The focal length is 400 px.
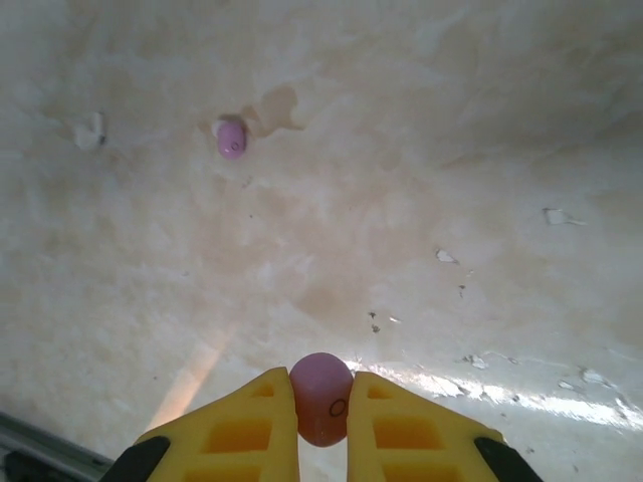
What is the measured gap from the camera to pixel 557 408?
0.593 ft

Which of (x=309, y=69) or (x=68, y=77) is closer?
(x=309, y=69)

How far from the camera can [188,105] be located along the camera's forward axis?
262 mm

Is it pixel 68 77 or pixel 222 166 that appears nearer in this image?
pixel 222 166

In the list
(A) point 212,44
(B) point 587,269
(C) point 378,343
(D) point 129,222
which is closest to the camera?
(B) point 587,269

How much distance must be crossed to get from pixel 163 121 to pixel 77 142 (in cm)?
9.5

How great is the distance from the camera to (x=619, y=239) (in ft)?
0.536

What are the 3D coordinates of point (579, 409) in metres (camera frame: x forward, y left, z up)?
(0.177, -0.117, -0.074)

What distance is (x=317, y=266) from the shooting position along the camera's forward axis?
0.231 meters

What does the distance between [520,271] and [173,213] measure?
0.223m

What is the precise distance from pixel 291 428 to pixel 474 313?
0.147 metres

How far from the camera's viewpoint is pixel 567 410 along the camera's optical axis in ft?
0.588

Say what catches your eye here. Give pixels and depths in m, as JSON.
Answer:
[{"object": "pale purple earbud", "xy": [322, 396], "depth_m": 0.082}]

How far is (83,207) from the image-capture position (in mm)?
327

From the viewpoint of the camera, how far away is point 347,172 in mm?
216

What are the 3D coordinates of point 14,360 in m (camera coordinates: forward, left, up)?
(0.410, 0.322, -0.121)

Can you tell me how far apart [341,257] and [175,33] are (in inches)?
7.37

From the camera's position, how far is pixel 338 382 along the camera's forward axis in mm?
83
